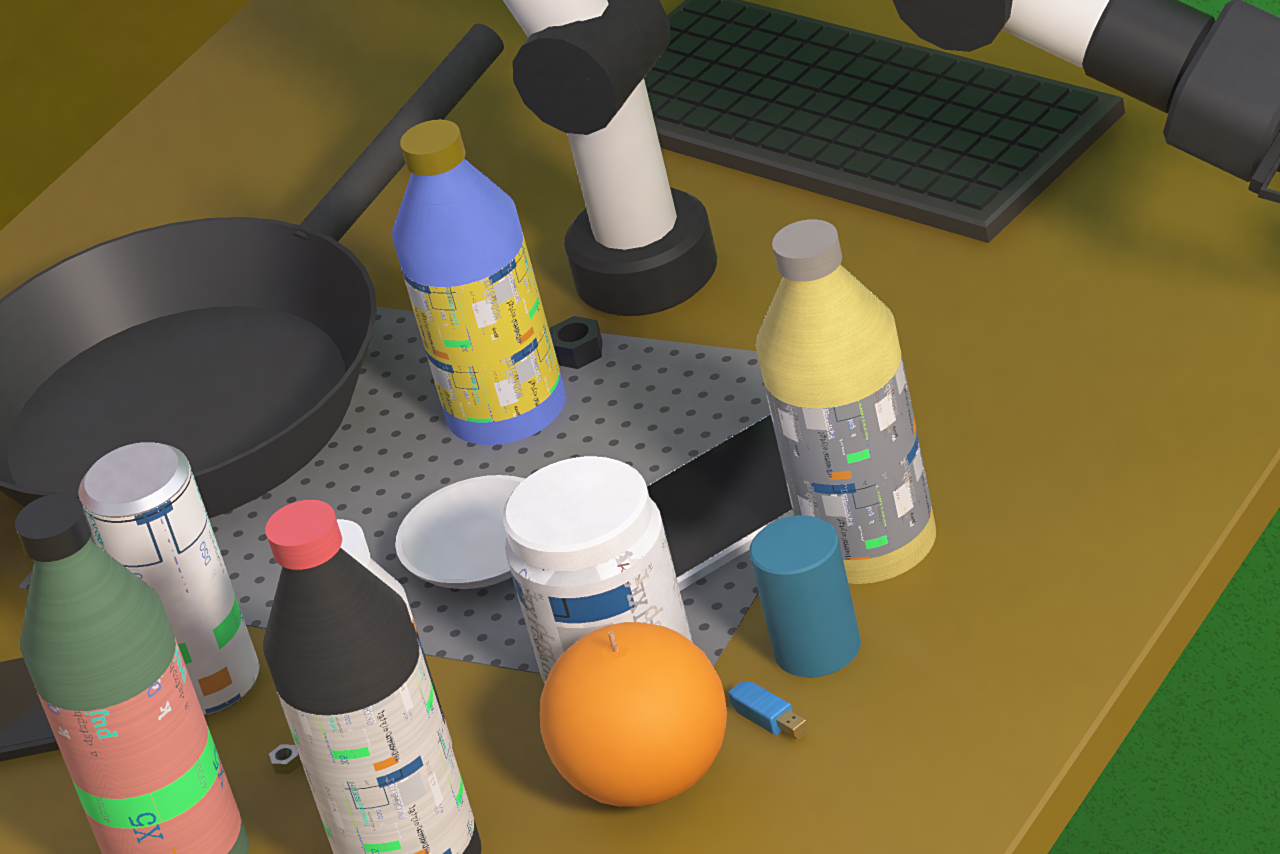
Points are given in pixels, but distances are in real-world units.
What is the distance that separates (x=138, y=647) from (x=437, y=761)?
139 mm

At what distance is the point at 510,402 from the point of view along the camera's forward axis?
1907 mm

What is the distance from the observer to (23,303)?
2045 mm

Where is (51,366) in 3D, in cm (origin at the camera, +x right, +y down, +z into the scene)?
(-32.2, -3.3, 204.9)

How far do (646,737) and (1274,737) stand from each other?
90.0 cm

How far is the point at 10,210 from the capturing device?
3614mm

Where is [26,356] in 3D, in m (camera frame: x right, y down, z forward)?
(-0.334, -0.038, 2.040)

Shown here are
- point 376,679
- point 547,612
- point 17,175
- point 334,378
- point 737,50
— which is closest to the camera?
point 376,679

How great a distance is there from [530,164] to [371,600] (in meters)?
0.584

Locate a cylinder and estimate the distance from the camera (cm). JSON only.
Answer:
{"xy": [805, 596], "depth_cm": 170.2}

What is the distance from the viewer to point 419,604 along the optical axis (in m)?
1.833

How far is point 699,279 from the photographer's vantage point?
1.986 meters

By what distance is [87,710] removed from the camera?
1624 mm

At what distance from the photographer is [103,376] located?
2.036 meters

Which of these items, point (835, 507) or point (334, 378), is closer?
point (835, 507)

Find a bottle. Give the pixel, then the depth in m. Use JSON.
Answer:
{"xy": [360, 698], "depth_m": 1.591}

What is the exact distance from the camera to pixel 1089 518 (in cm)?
178.3

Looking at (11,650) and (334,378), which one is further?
(334,378)

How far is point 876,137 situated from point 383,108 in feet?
1.063
